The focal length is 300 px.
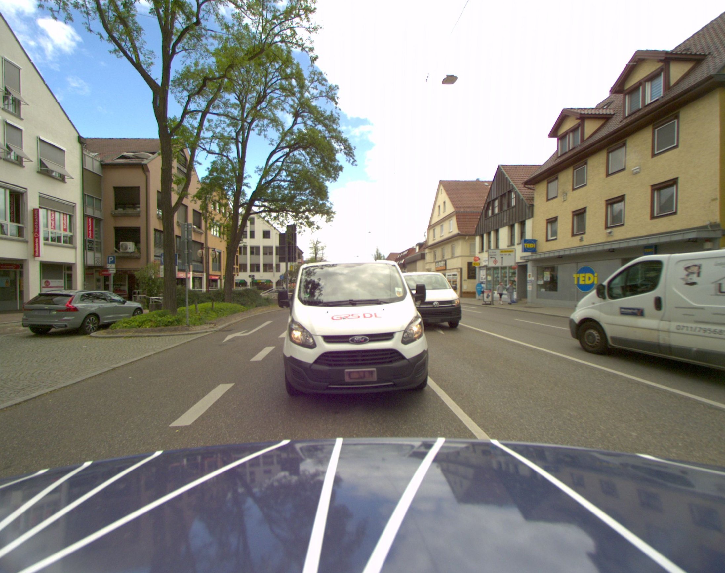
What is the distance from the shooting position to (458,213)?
35.7 meters

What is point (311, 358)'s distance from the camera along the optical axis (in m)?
3.33

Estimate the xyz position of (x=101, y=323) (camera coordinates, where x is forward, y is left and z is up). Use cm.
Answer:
(1107, 1032, -145)

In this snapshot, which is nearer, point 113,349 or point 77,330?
point 113,349

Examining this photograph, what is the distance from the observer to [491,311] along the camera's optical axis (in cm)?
1867

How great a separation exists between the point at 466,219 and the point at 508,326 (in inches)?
1039

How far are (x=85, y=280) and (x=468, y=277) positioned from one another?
34759 millimetres

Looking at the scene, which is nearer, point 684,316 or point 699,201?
point 684,316

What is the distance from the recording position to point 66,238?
18471 mm

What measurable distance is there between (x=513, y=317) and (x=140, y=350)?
15.3 metres

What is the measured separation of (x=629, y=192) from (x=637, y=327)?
13708 mm

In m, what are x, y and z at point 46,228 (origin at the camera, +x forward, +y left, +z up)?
(18.92, 21.64, 3.95)

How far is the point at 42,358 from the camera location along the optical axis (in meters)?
7.17

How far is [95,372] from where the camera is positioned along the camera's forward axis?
5.92 meters

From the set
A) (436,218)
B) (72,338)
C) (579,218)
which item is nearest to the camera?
(72,338)

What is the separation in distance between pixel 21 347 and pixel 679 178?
81.1 feet

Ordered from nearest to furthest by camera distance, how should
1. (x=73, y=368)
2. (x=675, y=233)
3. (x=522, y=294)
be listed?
(x=73, y=368)
(x=675, y=233)
(x=522, y=294)

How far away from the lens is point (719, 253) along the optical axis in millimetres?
11974

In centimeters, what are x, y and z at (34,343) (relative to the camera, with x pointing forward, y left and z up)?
(917, 1095, -189)

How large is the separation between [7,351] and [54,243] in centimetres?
1609

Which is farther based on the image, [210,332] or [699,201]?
[699,201]

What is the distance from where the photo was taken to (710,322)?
14.9ft

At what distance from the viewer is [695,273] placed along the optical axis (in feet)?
16.0
